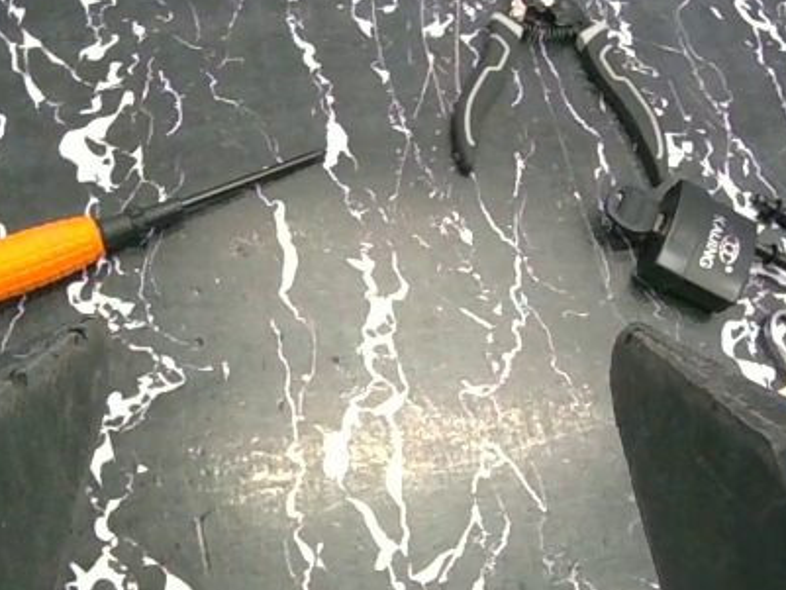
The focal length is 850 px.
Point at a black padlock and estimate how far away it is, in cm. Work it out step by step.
Pixel: (694, 234)
Edges: (704, 308), (726, 205)
Apparent span = √((726 − 704)² + (308 − 205)²) = 105 px
Physical span ≈ 5.5 cm
Distance from the camera = focal length × physical span / apparent span = 850 × 5.5 / 105 = 44.5 cm
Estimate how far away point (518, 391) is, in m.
0.407
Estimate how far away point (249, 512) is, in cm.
36.7
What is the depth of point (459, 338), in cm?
41.4
